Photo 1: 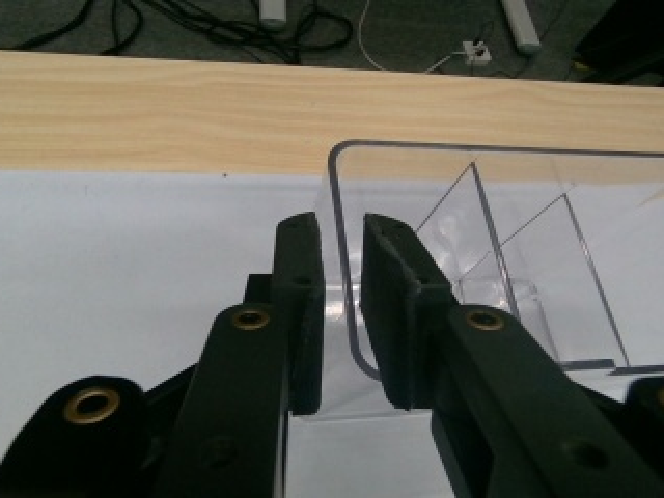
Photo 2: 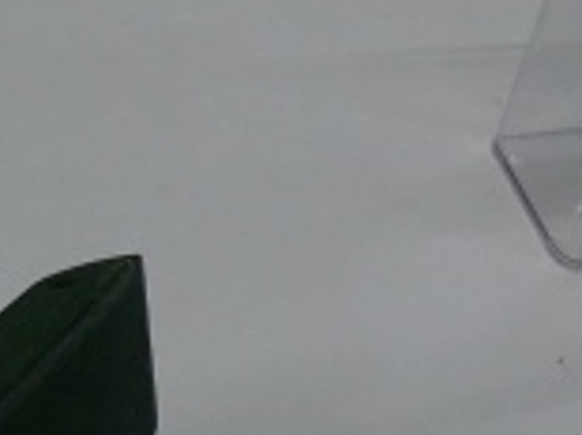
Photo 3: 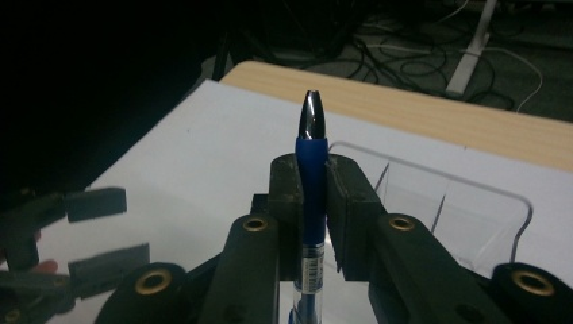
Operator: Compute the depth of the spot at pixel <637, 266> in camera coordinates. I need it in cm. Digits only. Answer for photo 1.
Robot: 24.8
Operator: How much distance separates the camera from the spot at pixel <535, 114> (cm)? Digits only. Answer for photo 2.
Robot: 25.1
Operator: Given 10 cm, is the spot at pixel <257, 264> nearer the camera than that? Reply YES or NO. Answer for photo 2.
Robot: NO
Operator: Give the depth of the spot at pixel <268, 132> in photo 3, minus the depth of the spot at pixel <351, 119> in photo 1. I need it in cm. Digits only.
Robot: 11.0
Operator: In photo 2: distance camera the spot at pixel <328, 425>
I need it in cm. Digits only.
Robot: 19.7
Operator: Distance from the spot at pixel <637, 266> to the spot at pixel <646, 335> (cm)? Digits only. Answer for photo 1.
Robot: 3.8
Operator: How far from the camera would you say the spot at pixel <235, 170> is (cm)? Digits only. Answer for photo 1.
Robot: 25.1
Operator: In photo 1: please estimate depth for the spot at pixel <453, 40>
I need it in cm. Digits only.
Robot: 130.9
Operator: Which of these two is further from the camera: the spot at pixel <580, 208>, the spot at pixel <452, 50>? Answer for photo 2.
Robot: spot at pixel <452, 50>
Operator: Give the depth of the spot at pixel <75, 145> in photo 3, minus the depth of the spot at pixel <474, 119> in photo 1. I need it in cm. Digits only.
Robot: 76.3
